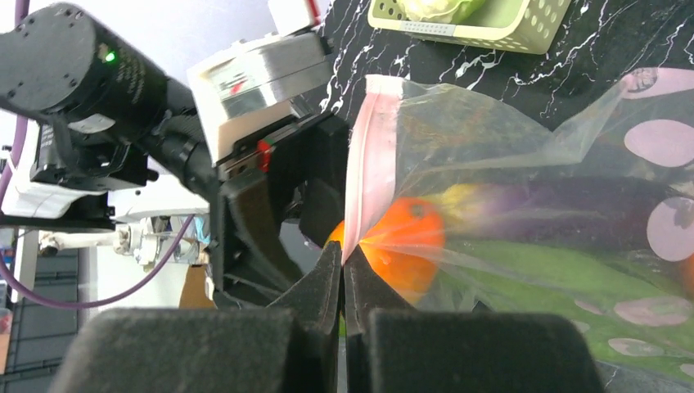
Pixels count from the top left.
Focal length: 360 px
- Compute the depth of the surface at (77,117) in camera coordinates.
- ~17.1 cm
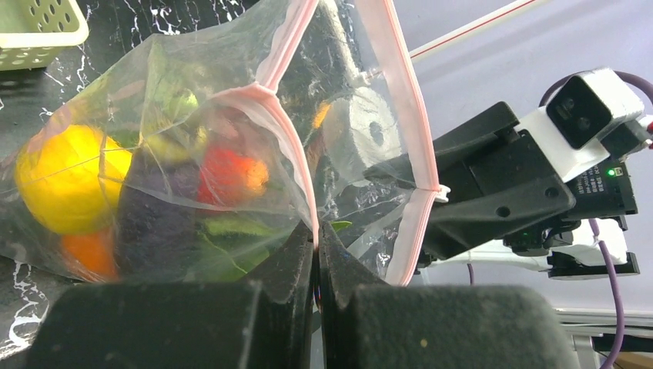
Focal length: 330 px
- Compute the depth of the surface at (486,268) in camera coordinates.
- ~79.2 cm
